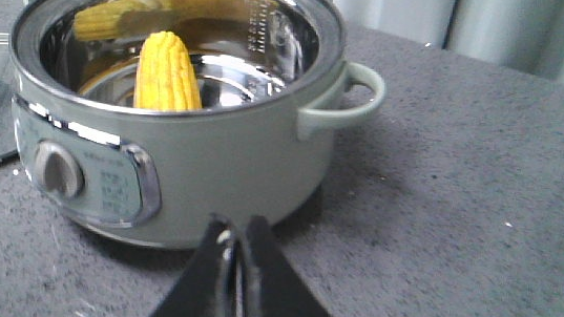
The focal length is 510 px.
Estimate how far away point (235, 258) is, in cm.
9.7
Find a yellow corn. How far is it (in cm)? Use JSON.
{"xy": [166, 74], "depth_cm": 38.9}
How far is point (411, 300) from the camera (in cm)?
34.3
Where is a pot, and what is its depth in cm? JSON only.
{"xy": [232, 156], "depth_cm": 30.1}
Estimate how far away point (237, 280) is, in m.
0.11
